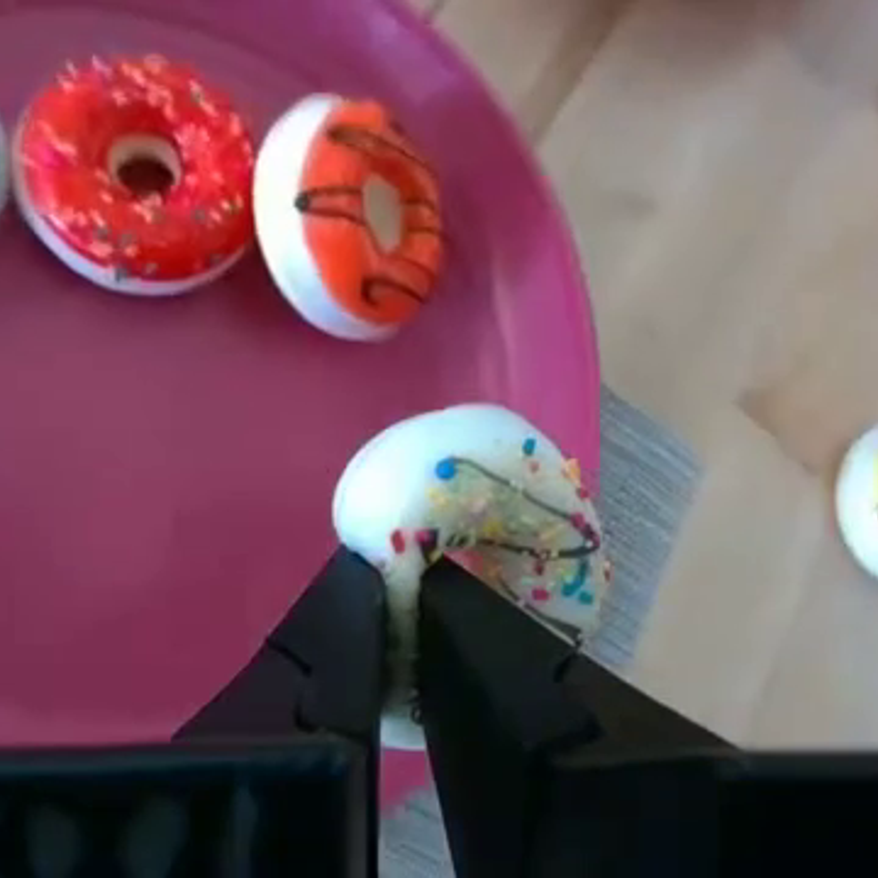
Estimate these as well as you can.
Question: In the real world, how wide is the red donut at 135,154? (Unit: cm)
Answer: 4.6 centimeters

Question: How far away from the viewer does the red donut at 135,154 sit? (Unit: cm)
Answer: 16.4 centimeters

